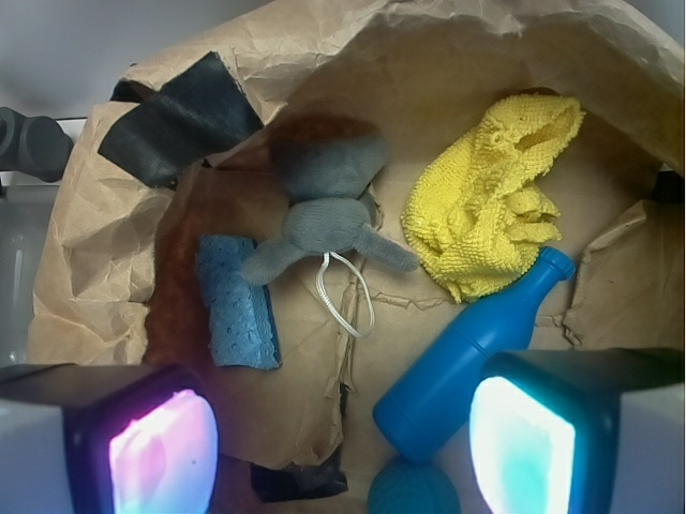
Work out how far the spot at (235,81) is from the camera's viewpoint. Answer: 8.7 cm
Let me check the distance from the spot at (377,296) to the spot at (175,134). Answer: 12.1 cm
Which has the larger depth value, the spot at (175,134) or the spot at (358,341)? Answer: the spot at (358,341)
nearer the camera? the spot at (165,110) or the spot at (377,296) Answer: the spot at (165,110)
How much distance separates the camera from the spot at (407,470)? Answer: 15.1 cm
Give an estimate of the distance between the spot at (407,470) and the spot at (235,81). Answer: 16.2 cm
